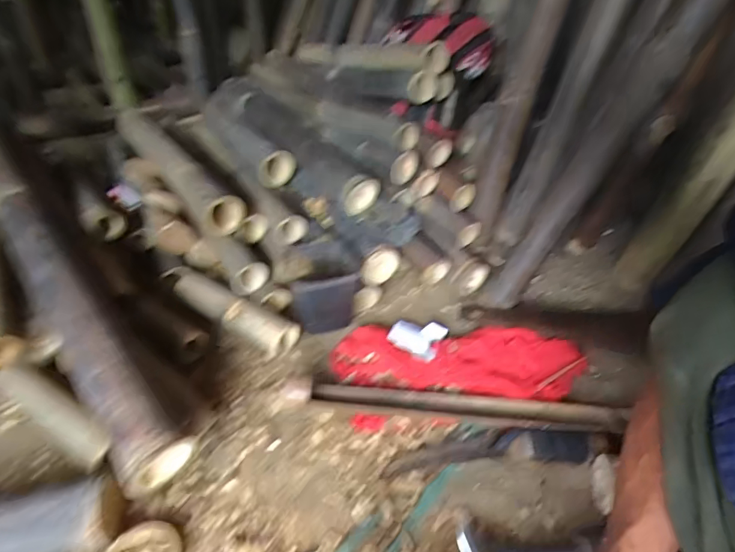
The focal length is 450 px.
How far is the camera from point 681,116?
0.875 m

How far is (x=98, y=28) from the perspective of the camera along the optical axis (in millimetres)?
1285

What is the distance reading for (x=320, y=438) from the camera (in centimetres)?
62.5

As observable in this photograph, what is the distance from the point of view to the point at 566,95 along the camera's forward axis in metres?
0.756

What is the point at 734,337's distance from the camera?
20.5 centimetres

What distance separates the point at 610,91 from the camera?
2.238 feet

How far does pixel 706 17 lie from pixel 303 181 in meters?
0.689

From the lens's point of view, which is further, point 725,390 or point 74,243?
point 74,243

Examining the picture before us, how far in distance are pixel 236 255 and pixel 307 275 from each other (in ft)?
0.530

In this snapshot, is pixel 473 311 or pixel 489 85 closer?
pixel 473 311

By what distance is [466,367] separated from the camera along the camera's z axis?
702 millimetres

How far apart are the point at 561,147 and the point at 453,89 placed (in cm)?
29.7

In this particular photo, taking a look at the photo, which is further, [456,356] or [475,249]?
[475,249]

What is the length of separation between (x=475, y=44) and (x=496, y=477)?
0.894 metres

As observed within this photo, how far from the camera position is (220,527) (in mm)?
530

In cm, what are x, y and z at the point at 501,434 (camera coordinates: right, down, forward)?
(18.0, 21.4, 60.9)

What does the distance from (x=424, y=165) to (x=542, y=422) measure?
508 mm

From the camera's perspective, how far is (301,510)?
0.546 m

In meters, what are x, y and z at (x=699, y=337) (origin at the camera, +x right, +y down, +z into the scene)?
(0.162, 0.030, 0.220)

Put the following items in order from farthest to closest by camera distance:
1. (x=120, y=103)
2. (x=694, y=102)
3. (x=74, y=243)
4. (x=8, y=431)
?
(x=120, y=103) → (x=694, y=102) → (x=74, y=243) → (x=8, y=431)

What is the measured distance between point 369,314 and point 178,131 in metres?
0.847

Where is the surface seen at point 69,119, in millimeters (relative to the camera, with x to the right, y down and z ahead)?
(-874, -457, 1322)

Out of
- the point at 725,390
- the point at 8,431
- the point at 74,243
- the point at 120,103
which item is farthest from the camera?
the point at 120,103
